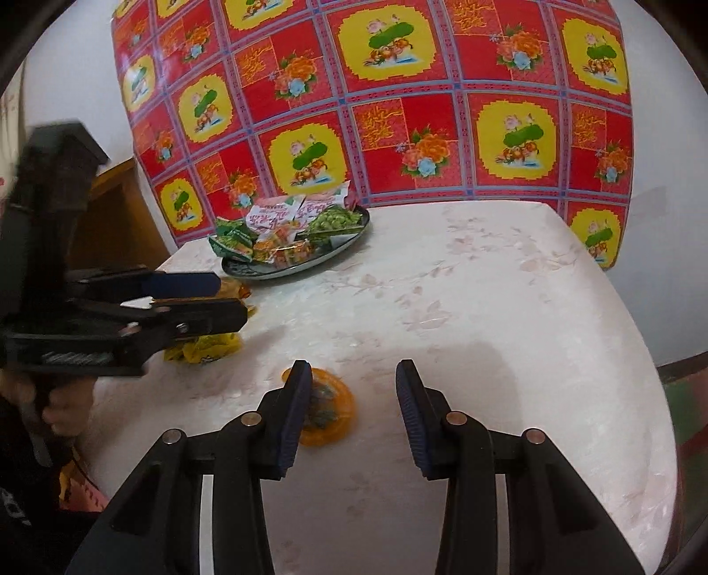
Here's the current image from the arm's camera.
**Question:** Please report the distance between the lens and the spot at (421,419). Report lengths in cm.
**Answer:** 7.5 cm

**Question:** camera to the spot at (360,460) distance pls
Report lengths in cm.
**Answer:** 10.8 cm

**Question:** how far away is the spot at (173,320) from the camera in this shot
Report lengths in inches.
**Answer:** 4.2 in

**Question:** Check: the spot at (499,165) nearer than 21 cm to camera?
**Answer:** no

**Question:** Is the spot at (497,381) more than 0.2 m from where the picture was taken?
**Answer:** no

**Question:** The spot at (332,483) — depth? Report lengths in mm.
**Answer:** 101 mm

